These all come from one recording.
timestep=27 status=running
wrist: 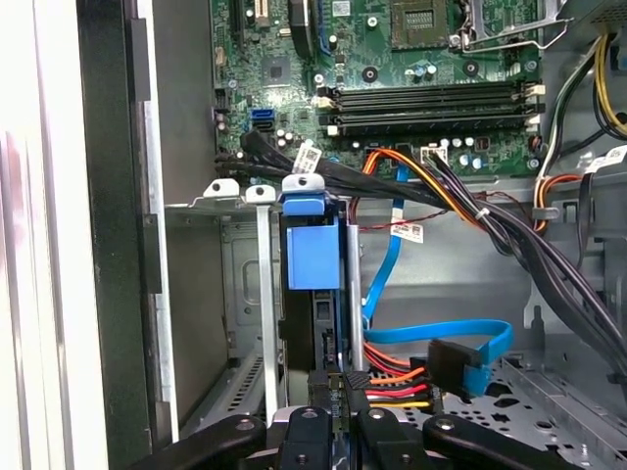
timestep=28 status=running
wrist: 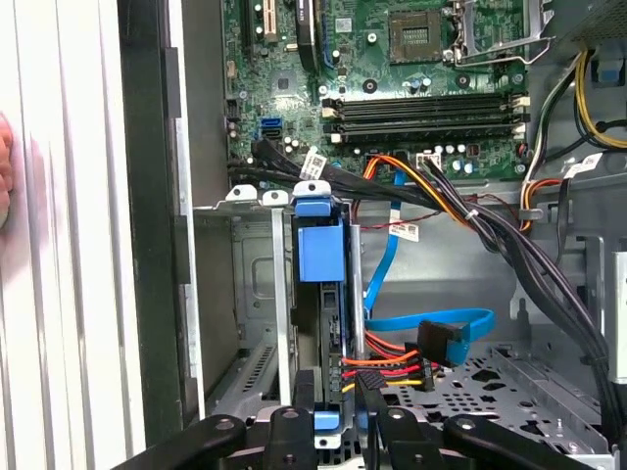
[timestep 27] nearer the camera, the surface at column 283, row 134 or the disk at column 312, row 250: the disk at column 312, row 250
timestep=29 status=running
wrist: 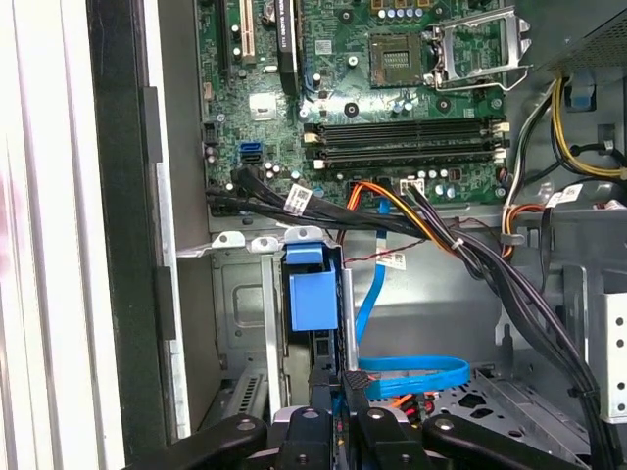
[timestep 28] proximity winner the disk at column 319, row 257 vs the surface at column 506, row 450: the surface at column 506, row 450
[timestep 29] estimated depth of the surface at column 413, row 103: 31.6 centimeters
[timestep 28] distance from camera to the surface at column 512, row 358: 32.6 centimeters
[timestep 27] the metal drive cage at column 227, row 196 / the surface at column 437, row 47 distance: 22.2 centimeters
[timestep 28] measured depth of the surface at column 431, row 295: 34.3 centimeters
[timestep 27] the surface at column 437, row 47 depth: 29.1 centimeters
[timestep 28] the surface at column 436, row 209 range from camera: 27.3 centimeters
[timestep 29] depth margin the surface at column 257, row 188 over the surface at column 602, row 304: 8.2 centimeters
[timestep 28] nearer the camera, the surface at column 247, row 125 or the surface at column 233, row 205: the surface at column 233, row 205
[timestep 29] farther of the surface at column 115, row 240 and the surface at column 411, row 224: the surface at column 411, row 224
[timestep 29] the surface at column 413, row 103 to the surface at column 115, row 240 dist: 25.3 centimeters
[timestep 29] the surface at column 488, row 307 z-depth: 34.1 centimeters
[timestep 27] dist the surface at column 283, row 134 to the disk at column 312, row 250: 15.6 centimeters
